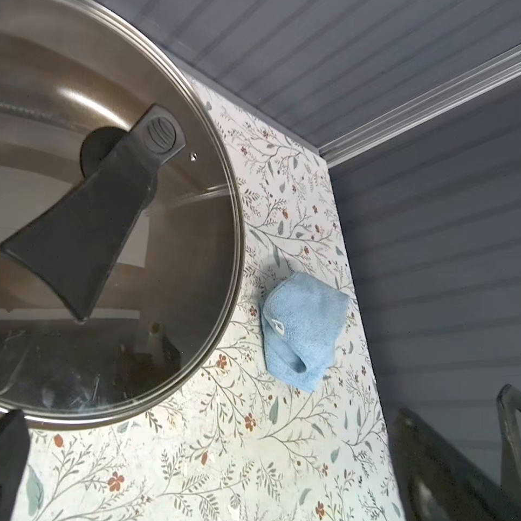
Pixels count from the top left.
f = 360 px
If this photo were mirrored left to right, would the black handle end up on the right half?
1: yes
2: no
1

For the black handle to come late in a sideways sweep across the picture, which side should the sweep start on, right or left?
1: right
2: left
1

